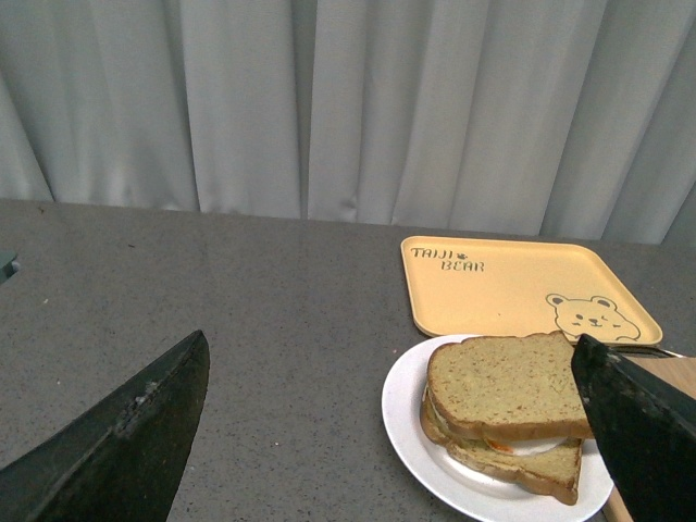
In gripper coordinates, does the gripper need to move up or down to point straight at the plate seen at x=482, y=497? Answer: down
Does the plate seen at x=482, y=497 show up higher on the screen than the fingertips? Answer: no
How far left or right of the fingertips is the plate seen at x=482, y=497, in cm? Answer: right 9.4 cm
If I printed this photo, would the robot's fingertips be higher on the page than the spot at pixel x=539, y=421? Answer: yes
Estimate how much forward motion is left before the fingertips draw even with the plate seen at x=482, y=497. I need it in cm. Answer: roughly 12.0 cm
